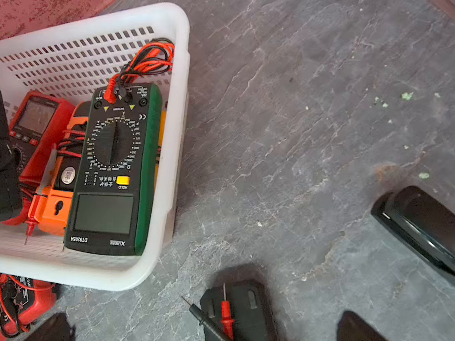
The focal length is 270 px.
### Using the wrist camera's axes, express the position of the black stapler at (452, 247) relative to the green-edged multimeter at (113, 171) as left/right, up/down and forward/back distances. (in centimeters)
right by 27.5, down by 5.4, back by 7.4

### Suppose the gripper extends 50 cm forward. Do the fingertips end up beyond the point level with the orange multimeter at (43, 205)? Write 1 for yes and 0 for no.
1

### Does the claw lie to the left of the orange multimeter at (43, 205) here? Write 1 for yes and 0 for no.
0

